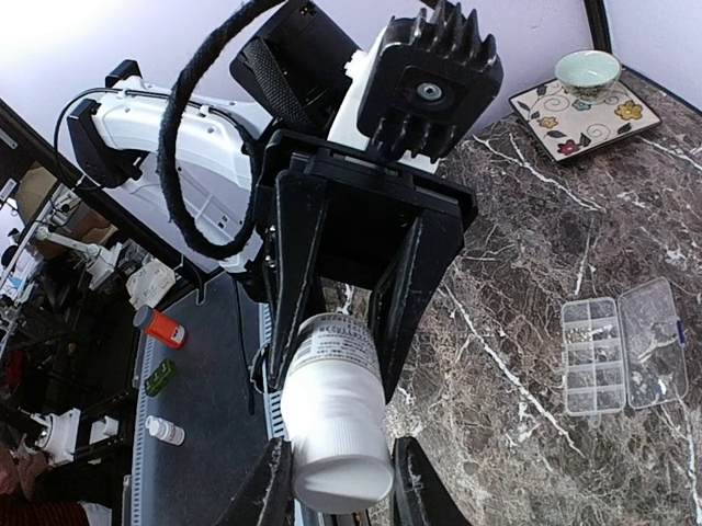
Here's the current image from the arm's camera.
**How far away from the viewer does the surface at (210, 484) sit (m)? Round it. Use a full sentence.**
The distance from the camera to the surface at (210, 484) is 0.49 meters.

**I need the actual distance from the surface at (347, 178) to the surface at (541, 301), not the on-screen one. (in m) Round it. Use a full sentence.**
Measured in 3D, the distance from the surface at (347, 178) to the surface at (541, 301) is 0.35 meters.

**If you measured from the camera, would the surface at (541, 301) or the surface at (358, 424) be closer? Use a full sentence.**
Of the surface at (358, 424) and the surface at (541, 301), the one nearer the lens is the surface at (358, 424).

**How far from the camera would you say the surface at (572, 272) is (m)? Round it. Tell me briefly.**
The surface at (572, 272) sits 0.40 meters from the camera.

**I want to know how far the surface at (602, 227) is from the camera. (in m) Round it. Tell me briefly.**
The camera depth at the surface at (602, 227) is 0.40 meters.

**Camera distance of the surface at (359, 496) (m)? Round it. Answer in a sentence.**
The distance between the camera and the surface at (359, 496) comes out to 0.09 meters.

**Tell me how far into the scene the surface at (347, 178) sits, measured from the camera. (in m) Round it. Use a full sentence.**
From the lens, the surface at (347, 178) is about 0.15 meters away.

